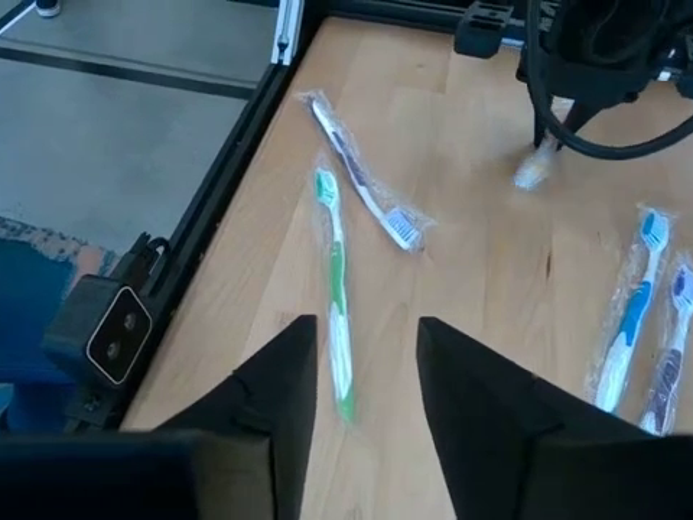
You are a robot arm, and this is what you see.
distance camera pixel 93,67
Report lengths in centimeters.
182.5 cm from the camera.
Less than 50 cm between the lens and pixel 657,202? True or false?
true
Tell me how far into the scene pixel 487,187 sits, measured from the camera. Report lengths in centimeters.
It's 37.4 cm away.
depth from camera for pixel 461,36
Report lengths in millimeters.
Estimated at 346 mm.
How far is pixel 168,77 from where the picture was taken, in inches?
Close to 71.2 in.
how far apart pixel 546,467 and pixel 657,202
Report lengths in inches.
Best guess: 15.3 in.
